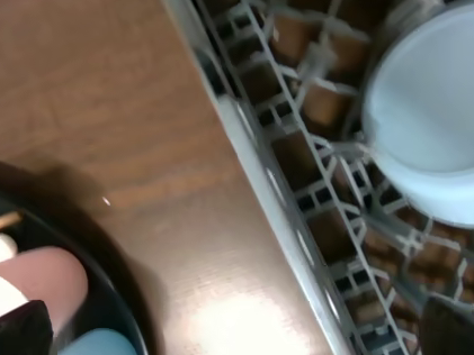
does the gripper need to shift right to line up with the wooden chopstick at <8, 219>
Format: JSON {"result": false}
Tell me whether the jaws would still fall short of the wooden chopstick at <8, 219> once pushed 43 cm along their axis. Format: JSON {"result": false}
